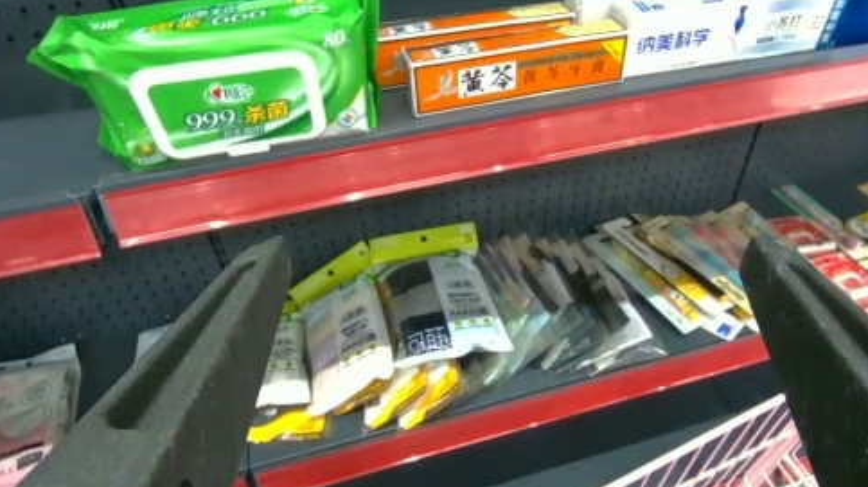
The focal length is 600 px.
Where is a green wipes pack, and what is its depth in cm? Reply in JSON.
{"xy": [227, 72], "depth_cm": 37.5}
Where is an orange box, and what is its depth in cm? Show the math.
Location: (471, 72)
Opposite edges: (413, 82), (624, 49)
Apparent size = sqrt((624 - 413)^2 + (82 - 49)^2) = 214 px
Physical size: about 17.6 cm
Depth = focal length * physical size / apparent size = 600 * 17.6 / 214 = 49.3 cm
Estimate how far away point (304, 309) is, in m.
0.827
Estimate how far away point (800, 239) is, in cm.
94.0
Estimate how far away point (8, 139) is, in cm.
47.9
